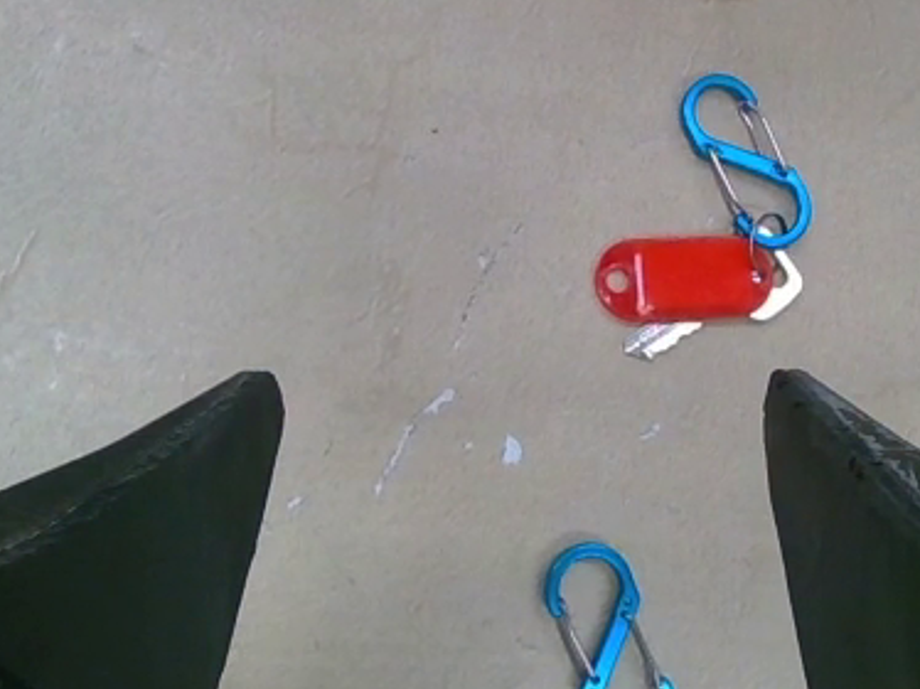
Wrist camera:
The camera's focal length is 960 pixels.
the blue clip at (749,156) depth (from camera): 26.4 cm.
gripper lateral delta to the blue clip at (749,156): Right by 5.7 cm.
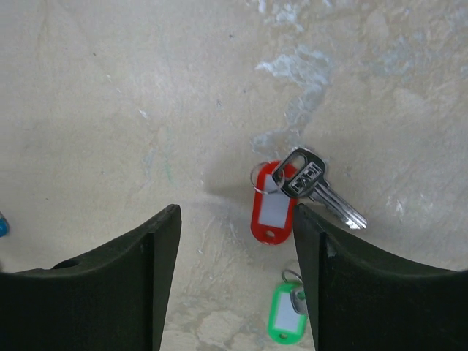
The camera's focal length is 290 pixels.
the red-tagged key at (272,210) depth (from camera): 15.6 cm.
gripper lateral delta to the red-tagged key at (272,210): Right by 1.9 cm.
